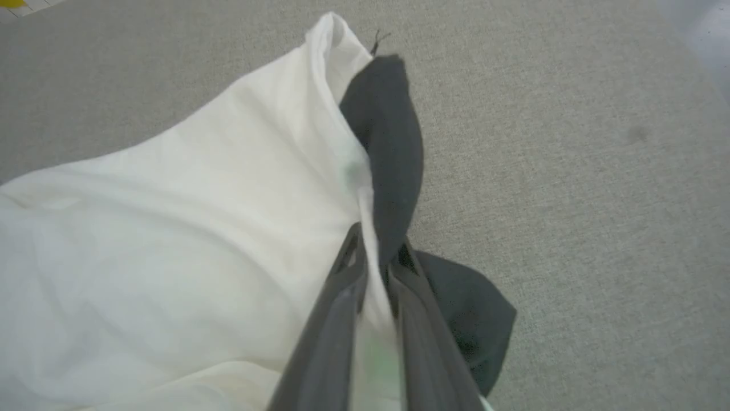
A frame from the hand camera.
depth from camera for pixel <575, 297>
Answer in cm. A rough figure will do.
13 centimetres.
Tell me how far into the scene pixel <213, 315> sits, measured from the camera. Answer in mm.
153 millimetres.
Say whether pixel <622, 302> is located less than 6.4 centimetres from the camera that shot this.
No.
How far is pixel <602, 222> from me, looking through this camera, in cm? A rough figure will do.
14 centimetres.
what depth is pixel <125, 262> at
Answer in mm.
160 millimetres.
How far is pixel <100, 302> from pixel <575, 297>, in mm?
257 millimetres.
